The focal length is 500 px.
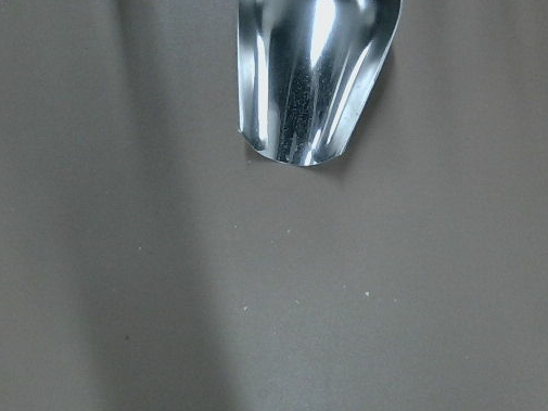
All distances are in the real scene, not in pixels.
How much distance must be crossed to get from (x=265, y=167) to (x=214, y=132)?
0.041 meters

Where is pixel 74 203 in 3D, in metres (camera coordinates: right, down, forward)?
(-0.134, -0.001, 0.339)

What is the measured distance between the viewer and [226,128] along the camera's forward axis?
1.103ft

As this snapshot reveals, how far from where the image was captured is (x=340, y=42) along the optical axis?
0.311 m

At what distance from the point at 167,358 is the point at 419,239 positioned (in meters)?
0.189

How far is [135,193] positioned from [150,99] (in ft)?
0.209

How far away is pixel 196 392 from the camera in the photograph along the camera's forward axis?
34.2 cm

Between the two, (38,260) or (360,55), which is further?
(38,260)

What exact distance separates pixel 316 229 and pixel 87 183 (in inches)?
6.16

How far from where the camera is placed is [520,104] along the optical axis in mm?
334

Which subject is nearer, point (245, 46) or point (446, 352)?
point (245, 46)

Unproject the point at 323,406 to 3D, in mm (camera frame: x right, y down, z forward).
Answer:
(34, 138, 342)

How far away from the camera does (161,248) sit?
0.339m

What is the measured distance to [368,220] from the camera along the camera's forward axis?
33.7 centimetres

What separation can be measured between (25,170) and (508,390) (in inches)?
14.18

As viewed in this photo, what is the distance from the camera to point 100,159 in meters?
0.338

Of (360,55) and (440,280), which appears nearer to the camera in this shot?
(360,55)

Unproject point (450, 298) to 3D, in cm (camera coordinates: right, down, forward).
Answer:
(12.0, 6.3, 33.9)

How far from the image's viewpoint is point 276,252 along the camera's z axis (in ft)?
1.111

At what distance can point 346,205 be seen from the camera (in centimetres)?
33.7
